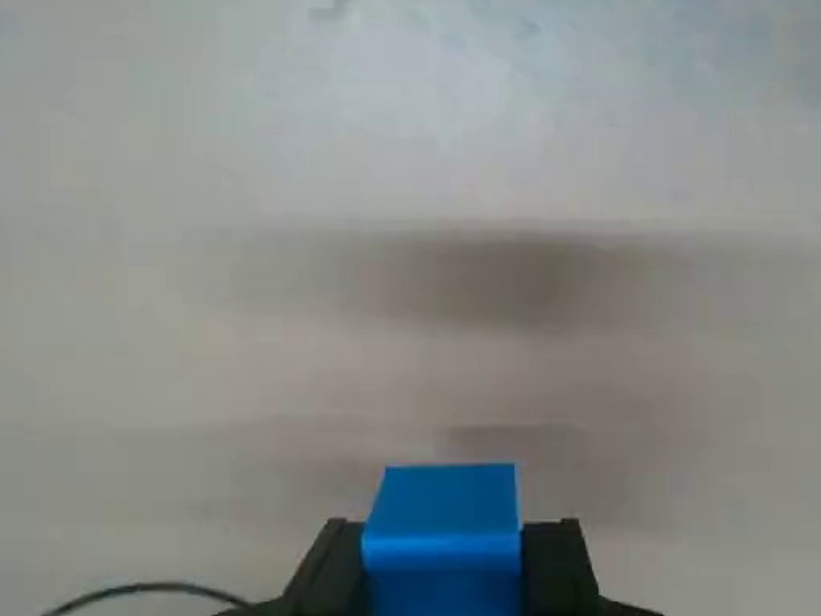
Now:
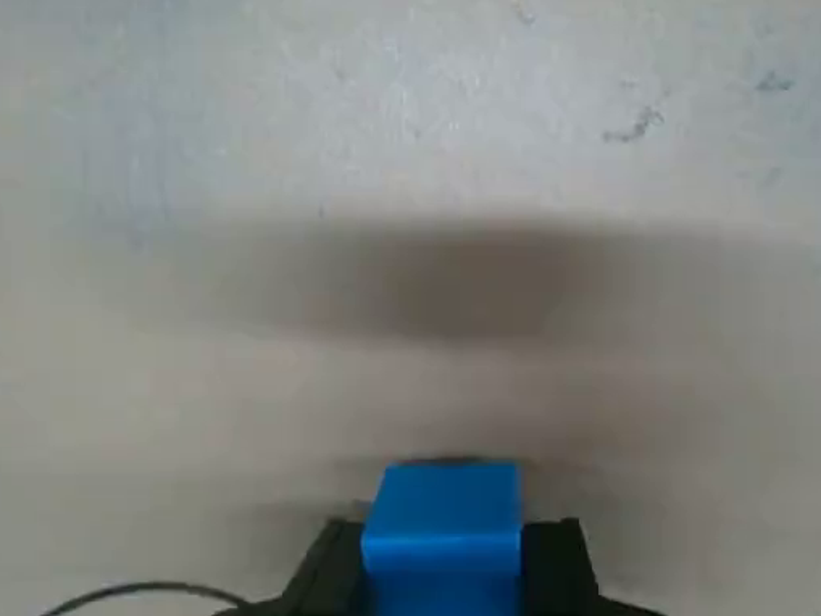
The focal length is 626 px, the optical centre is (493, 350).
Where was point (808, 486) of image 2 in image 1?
[525, 317]
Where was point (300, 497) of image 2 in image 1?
[103, 334]
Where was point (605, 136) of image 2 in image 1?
[312, 12]
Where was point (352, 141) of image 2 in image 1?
[107, 22]
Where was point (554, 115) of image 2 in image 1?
out of view
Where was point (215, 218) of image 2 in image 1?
[3, 91]
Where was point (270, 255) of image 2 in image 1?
[52, 123]
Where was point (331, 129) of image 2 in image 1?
[88, 13]
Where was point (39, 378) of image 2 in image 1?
out of view
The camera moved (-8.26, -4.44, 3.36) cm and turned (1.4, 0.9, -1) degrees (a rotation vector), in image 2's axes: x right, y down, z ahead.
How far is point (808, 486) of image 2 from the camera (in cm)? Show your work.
In image 1: (525, 317)
Lens distortion: small
With the camera's turn undone = (525, 317) rotated by (-1.4, -0.9, 1) degrees = (516, 333)
Disparity in x = 516 − 808 = -292 px
Pixels from centre = 516 − 493 = 23 px
Depth = (focal length × move right − pixels from centre × move ahead) ÷ disparity = (626 × (-8.26) − 23 × 3.36) ÷ (-292) = (-5170.76 − 77.28) ÷ (-292) = -5248.04 ÷ (-292) = 18.0 cm
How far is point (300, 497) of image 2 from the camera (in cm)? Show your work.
In image 1: (103, 334)
Lens distortion: small
With the camera's turn undone = (103, 334) rotated by (-1.4, -0.9, 1) degrees = (90, 342)
Disparity in x = 90 − 300 = -210 px
Pixels from centre = 90 − 493 = -403 px
Depth = (focal length × move right − pixels from centre × move ahead) ÷ disparity = (626 × (-8.26) − (-403) × 3.36) ÷ (-210) = (-5170.76 − (-1354.08)) ÷ (-210) = -3816.68 ÷ (-210) = 18.2 cm
